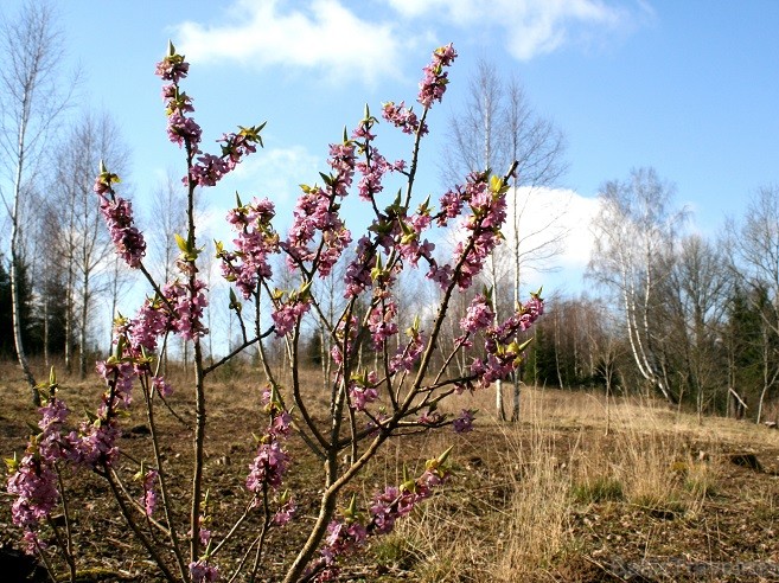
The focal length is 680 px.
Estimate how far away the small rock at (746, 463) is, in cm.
696.5
